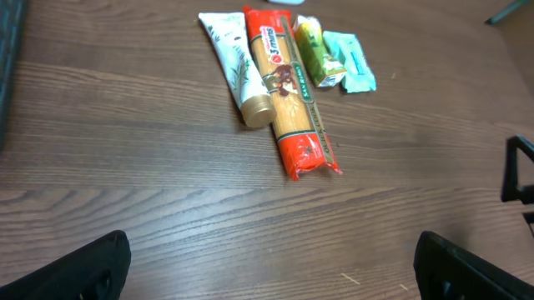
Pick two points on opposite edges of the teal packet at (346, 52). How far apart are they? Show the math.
Physical span ~ 12.5 cm
Endpoints: (338, 32), (362, 91)
Span in pixels = sqrt((362 - 338)**2 + (91 - 32)**2) = 64 px
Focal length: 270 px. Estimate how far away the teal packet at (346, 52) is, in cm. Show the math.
Distance = focal length * physical span / span in pixels = 270 * 12.5 / 64 = 52.7 cm
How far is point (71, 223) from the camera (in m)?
0.285
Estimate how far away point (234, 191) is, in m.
0.364
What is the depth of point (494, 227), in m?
0.528
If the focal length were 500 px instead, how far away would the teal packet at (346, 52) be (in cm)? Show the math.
Distance = focal length * physical span / span in pixels = 500 * 12.5 / 64 = 97.7 cm
